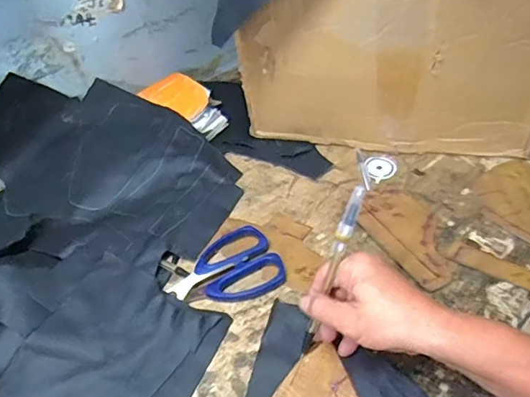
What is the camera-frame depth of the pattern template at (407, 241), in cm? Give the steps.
Edge pixels: (369, 193), (451, 280)
Real size across the line of sight ≈ 12.4 cm
Size in pixels = sqrt((451 - 369)^2 + (280 - 193)^2) = 120 px
Focal length ≈ 500 px
Distance = focal length * real size / size in pixels = 500 * 12.4 / 120 = 51.7 cm
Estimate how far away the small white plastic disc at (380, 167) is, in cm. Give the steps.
Edge pixels: (364, 166), (397, 166)
Real size across the line of sight ≈ 4.0 cm
Size in pixels = 397 - 364 = 33 px
Distance = focal length * real size / size in pixels = 500 * 4.0 / 33 = 60.6 cm
